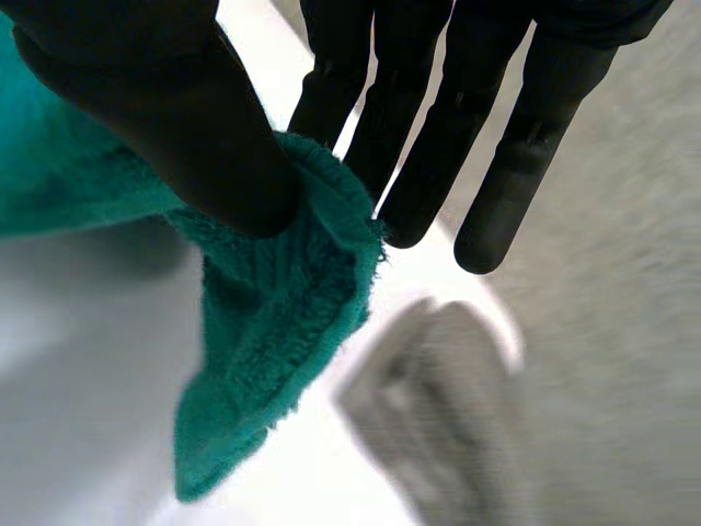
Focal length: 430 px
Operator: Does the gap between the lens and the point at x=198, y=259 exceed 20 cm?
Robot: yes
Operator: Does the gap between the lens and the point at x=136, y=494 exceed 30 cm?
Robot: no
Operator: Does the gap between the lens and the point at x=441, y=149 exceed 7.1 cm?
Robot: yes
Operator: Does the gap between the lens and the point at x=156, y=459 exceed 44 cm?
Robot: no
